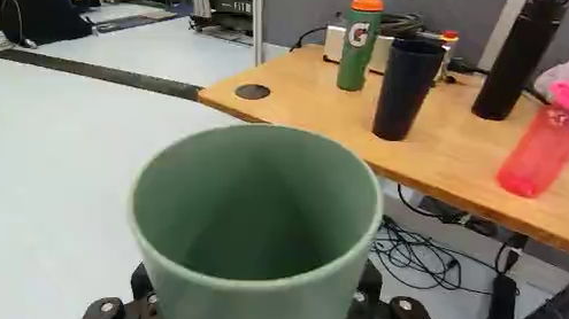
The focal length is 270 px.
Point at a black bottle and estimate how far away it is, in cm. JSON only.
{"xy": [524, 47], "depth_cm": 50.7}
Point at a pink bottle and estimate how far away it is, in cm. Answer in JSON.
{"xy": [553, 138], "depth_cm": 36.6}
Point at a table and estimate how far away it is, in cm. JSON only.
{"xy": [312, 103], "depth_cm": 65.9}
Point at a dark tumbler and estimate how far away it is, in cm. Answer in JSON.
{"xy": [408, 87], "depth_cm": 46.4}
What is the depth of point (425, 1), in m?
0.807
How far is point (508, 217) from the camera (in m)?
0.392
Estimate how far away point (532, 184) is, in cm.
40.3
